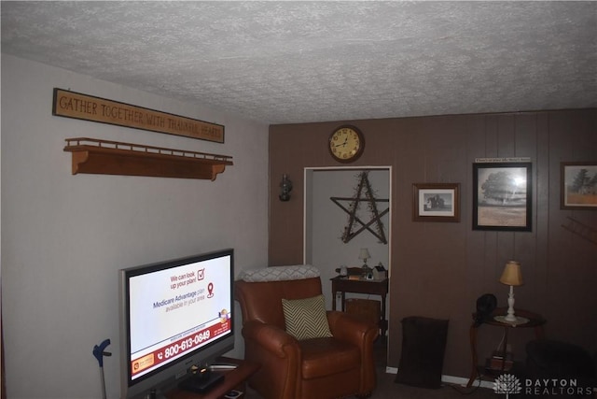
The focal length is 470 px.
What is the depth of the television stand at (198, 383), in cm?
325.4
